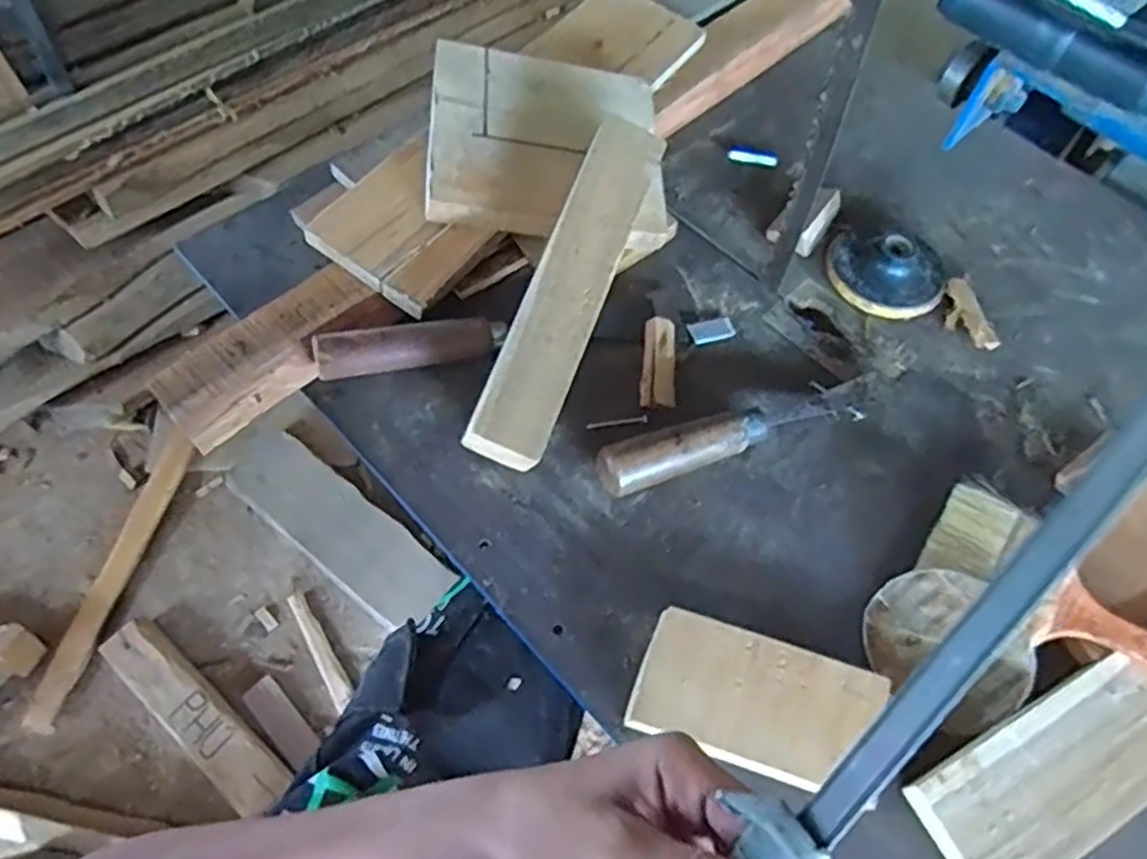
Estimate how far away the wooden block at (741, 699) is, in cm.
41.9
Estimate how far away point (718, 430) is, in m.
0.492
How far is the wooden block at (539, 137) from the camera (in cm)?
56.3
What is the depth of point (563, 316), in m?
0.475
